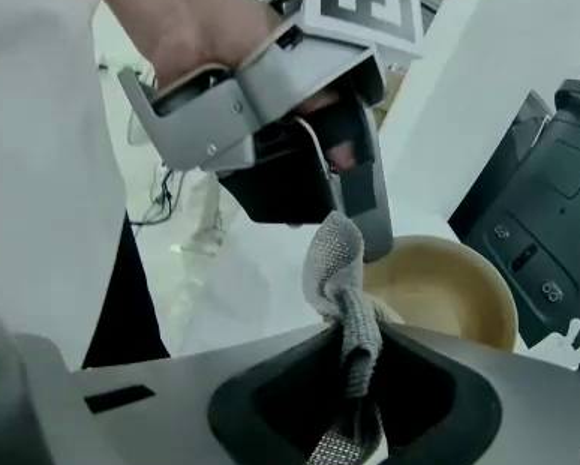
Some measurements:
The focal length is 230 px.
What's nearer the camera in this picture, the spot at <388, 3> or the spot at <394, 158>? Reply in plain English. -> The spot at <388, 3> is nearer the lens.
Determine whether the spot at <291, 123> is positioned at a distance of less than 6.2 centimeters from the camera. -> nope
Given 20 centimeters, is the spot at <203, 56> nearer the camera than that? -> yep
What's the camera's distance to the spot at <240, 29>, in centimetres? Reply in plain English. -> Approximately 8.3 centimeters.
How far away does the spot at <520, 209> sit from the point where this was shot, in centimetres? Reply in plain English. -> 40.1 centimeters.
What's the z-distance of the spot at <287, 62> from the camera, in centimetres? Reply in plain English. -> Somewhere near 8.0 centimeters.
